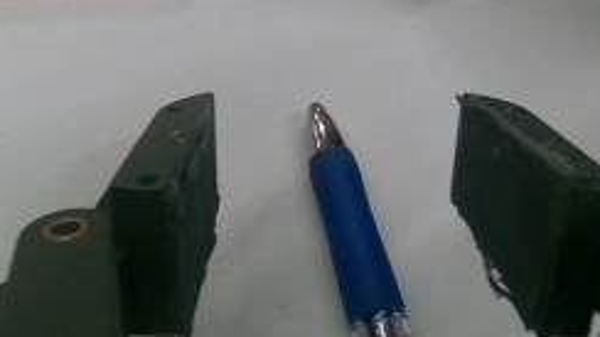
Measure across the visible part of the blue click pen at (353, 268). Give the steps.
Actual span ≈ 1.1 cm
Edges: (335, 274), (387, 259)
Span in the image = √((387 - 335)² + (274 - 259)²) = 54 px
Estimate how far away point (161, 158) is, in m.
0.074
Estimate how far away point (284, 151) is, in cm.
13.3
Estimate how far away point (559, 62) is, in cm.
16.4
